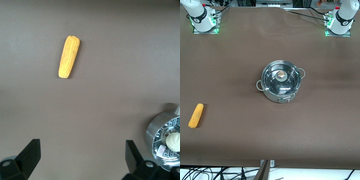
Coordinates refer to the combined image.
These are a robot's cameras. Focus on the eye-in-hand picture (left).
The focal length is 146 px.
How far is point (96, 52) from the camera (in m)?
0.562
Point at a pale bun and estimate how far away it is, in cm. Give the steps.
Position in the image: (175, 141)
Edges: (176, 132), (176, 152)
Size in pixels = 152 − 132 = 20 px
Actual size ≈ 7.7 cm
Depth = focal length × actual size / size in pixels = 146 × 7.7 / 20 = 56.2 cm
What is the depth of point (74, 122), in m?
0.609
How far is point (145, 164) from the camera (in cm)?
10.4
